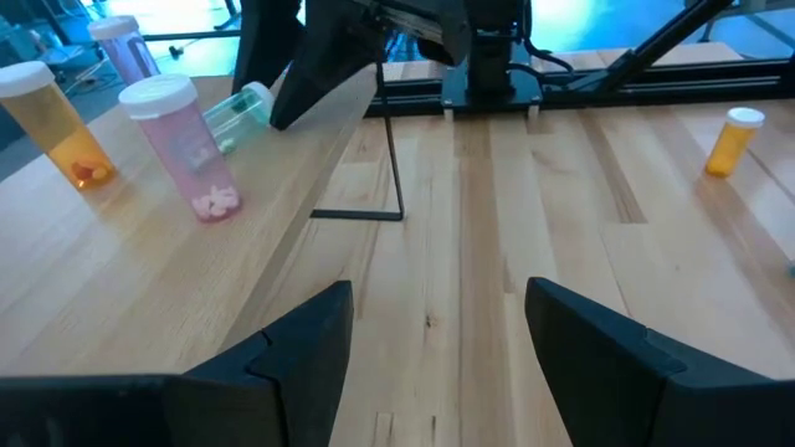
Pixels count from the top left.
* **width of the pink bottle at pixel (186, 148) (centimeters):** 2.3
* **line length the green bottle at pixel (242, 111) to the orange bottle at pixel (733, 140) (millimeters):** 425
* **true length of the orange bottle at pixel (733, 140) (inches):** 2.6
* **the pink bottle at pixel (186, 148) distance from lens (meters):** 0.164
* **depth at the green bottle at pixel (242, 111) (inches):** 9.0
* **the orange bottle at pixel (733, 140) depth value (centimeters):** 37.1
